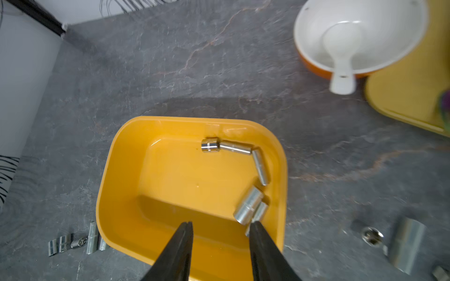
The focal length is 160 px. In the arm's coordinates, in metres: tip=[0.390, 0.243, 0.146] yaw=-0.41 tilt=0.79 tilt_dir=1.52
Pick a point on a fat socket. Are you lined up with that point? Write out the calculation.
Fat socket: pixel (248, 205)
Where the gripper would land if it went straight down: (251, 207)
Error right in the picture: about -0.003 m
Error up in the picture: about 0.001 m
Picture right, in the arm's axes = (cos(yaw), sin(yaw)) = (cos(-0.41), sin(-0.41)) = (0.917, -0.399)
Picture up, in the arm's axes = (-sin(yaw), cos(yaw)) = (0.399, 0.917)
Move = error right * picture right + error up * picture up = -0.003 * (0.917, -0.399) + 0.001 * (0.399, 0.917) = (-0.002, 0.002) m
Goal = tip + move = (0.390, 0.243) + (-0.002, 0.002) = (0.388, 0.245) m
Length of the move = sqrt((-0.002)^2 + 0.002^2) = 0.003 m
Lined up (within 0.02 m)? 0.003 < 0.02, so yes
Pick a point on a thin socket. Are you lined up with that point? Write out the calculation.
Thin socket: pixel (262, 210)
Where the gripper would land if it went straight down: (251, 207)
Error right in the picture: about 0.014 m
Error up in the picture: about -0.004 m
Picture right, in the arm's axes = (cos(yaw), sin(yaw)) = (cos(-0.41), sin(-0.41)) = (0.917, -0.399)
Picture up, in the arm's axes = (-sin(yaw), cos(yaw)) = (0.399, 0.917)
Move = error right * picture right + error up * picture up = 0.014 * (0.917, -0.399) + (-0.004) * (0.399, 0.917) = (0.011, -0.009) m
Goal = tip + move = (0.390, 0.243) + (0.011, -0.009) = (0.401, 0.234) m
Length of the move = sqrt(0.011^2 + (-0.009)^2) = 0.014 m
Lined up (within 0.02 m)? 0.014 < 0.02, so yes
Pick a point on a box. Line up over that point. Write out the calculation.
Box: pixel (116, 182)
Where the gripper would land if it went straight down: (251, 207)
Error right in the picture: about -0.198 m
Error up in the picture: about 0.027 m
Picture right, in the arm's axes = (cos(yaw), sin(yaw)) = (cos(-0.41), sin(-0.41)) = (0.917, -0.399)
Picture up, in the arm's axes = (-sin(yaw), cos(yaw)) = (0.399, 0.917)
Move = error right * picture right + error up * picture up = -0.198 * (0.917, -0.399) + 0.027 * (0.399, 0.917) = (-0.171, 0.104) m
Goal = tip + move = (0.390, 0.243) + (-0.171, 0.104) = (0.219, 0.347) m
Length of the move = sqrt((-0.171)^2 + 0.104^2) = 0.200 m
Lined up already (within 0.02 m)? 0.200 >= 0.02, so no
